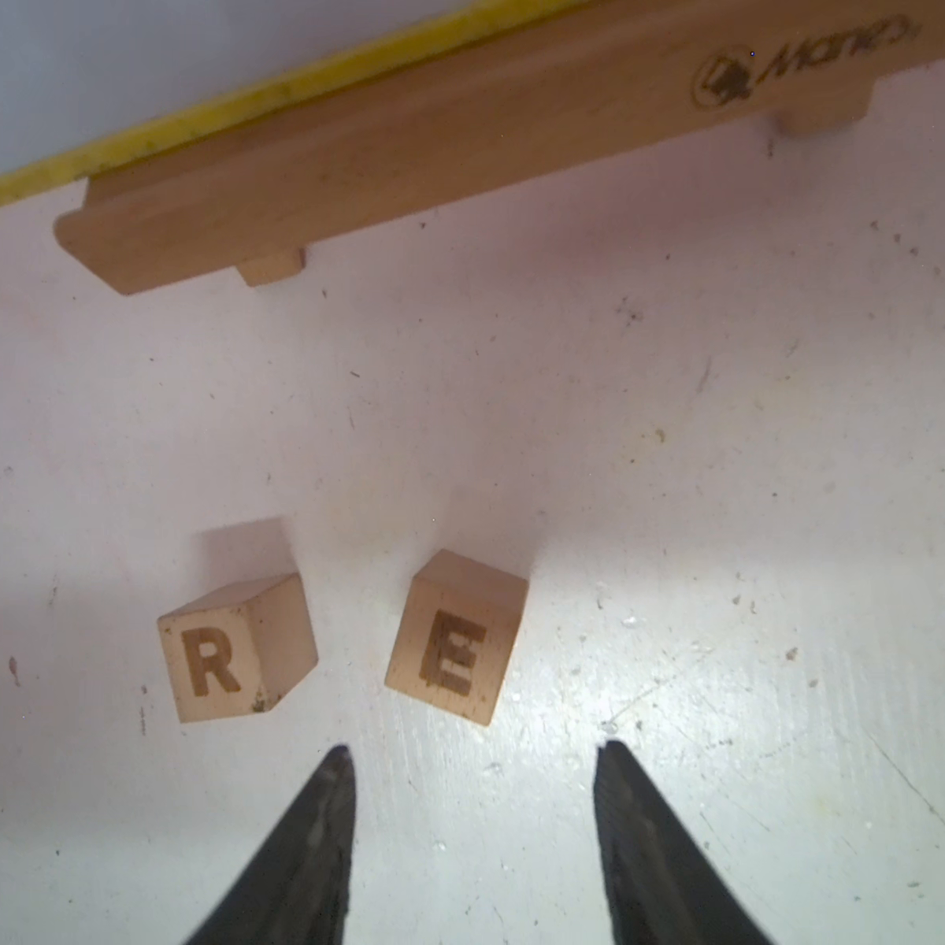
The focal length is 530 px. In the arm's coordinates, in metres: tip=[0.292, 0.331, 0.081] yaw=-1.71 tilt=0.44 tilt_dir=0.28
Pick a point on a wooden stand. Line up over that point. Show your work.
Wooden stand: pixel (625, 73)
Going straight down, the gripper lands at: (531, 631)
Gap right in the image: about 0.023 m
Gap up in the image: about 0.118 m
Image right, in the arm's axes = (cos(yaw), sin(yaw)) = (cos(-1.71), sin(-1.71)) = (-0.139, -0.990)
Image up, in the arm's axes = (-sin(yaw), cos(yaw)) = (0.990, -0.139)
Move = gap right * image right + gap up * image up = 0.023 * (-0.139, -0.990) + 0.118 * (0.990, -0.139) = (0.114, -0.039) m
Target = tip + move = (0.292, 0.331) + (0.114, -0.039) = (0.406, 0.292) m
Distance to move = sqrt(0.114^2 + (-0.039)^2) = 0.120 m
Lined up before moving (within 0.02 m)? 0.120 >= 0.02, so no
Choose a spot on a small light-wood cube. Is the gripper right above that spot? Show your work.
Small light-wood cube: pixel (236, 641)
Going straight down, the gripper lands at: (531, 631)
Gap right in the image: about -0.080 m
Gap up in the image: about 0.003 m
Image right, in the arm's axes = (cos(yaw), sin(yaw)) = (cos(-1.71), sin(-1.71)) = (-0.139, -0.990)
Image up, in the arm's axes = (-sin(yaw), cos(yaw)) = (0.990, -0.139)
Move = gap right * image right + gap up * image up = -0.080 * (-0.139, -0.990) + 0.003 * (0.990, -0.139) = (0.014, 0.079) m
Target = tip + move = (0.292, 0.331) + (0.014, 0.079) = (0.306, 0.410) m
Distance to move = sqrt(0.014^2 + 0.079^2) = 0.080 m
Lined up (within 0.02 m)? 0.080 >= 0.02, so no
